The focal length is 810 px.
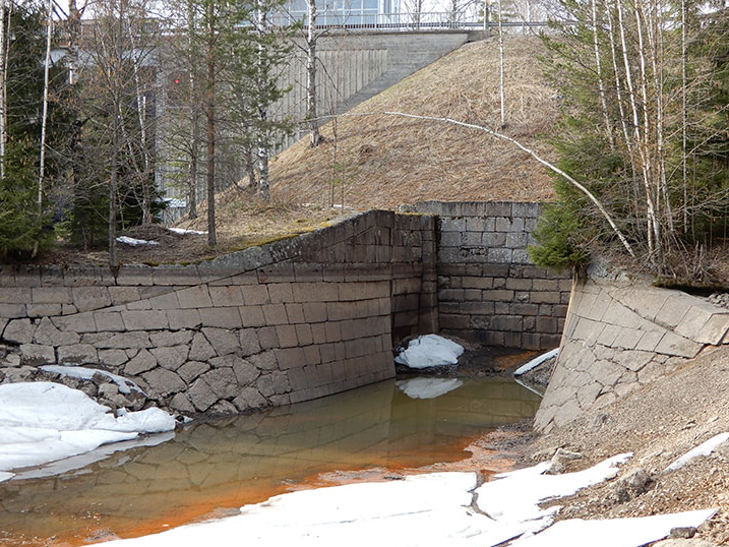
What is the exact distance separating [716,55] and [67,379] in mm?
10806

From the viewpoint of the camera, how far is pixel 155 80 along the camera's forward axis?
19.0 meters

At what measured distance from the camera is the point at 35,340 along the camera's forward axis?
11443mm

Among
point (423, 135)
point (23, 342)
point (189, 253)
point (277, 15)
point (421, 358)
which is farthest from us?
point (277, 15)

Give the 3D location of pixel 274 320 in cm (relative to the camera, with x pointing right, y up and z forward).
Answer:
(-151, -79, 1350)

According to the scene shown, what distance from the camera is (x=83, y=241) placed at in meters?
13.6

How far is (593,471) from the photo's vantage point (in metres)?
6.92

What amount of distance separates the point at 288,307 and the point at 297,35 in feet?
53.6

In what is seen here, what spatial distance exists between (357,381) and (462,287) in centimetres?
547

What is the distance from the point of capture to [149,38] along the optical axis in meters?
16.0

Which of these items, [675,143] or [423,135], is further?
[423,135]

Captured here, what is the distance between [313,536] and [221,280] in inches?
288

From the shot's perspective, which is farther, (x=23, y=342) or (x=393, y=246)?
(x=393, y=246)

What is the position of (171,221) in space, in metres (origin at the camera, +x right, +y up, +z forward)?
(-6.31, 1.71, 26.48)

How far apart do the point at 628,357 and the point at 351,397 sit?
555 cm

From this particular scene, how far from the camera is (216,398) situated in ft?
40.3

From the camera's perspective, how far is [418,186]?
82.0ft

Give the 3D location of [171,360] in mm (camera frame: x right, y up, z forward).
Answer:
(-2877, -1295, 12077)

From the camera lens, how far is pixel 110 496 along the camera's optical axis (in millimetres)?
8244

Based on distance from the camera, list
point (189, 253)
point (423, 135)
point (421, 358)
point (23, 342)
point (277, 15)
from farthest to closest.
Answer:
point (277, 15) > point (423, 135) > point (421, 358) > point (189, 253) > point (23, 342)

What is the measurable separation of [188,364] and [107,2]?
6.88m

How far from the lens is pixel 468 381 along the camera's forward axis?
54.4 ft
